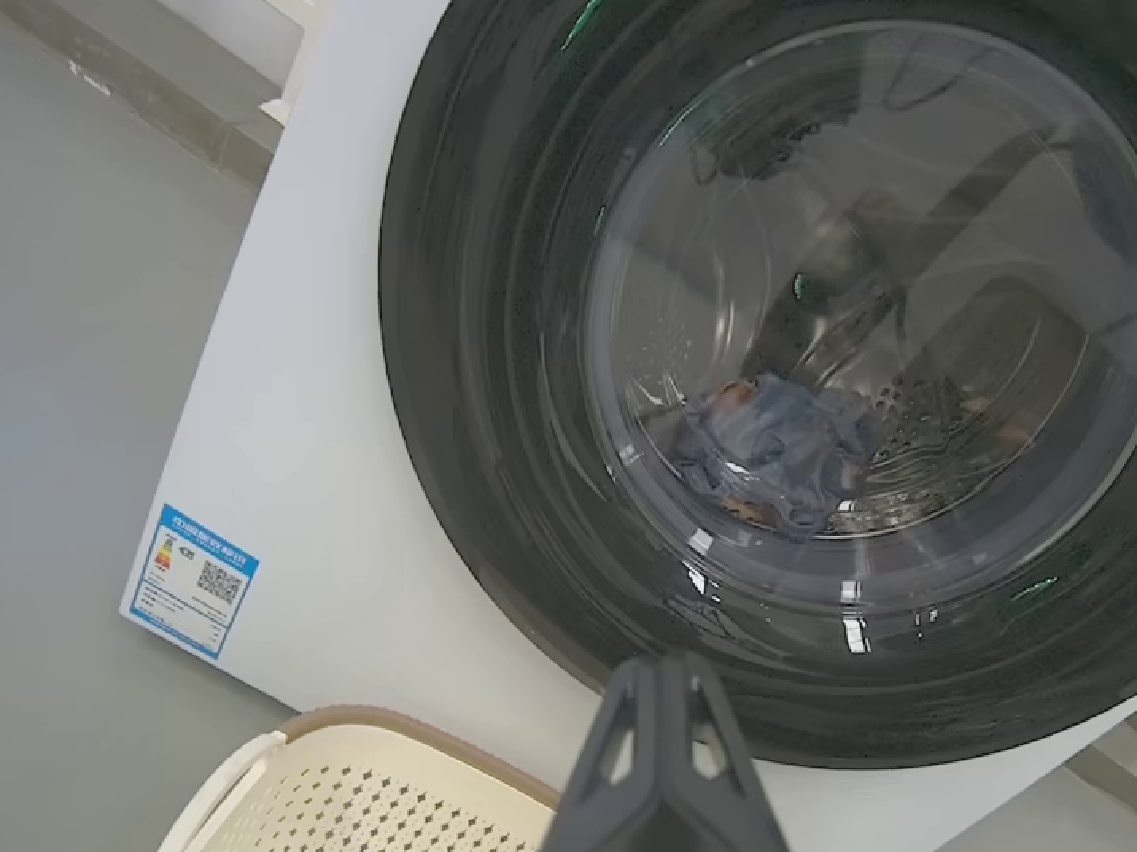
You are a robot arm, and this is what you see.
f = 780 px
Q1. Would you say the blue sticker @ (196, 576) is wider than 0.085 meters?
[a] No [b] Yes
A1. a

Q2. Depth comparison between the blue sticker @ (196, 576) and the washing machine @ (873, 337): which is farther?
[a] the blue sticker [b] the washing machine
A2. a

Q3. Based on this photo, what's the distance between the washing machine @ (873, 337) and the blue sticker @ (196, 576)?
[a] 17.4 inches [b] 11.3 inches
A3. a

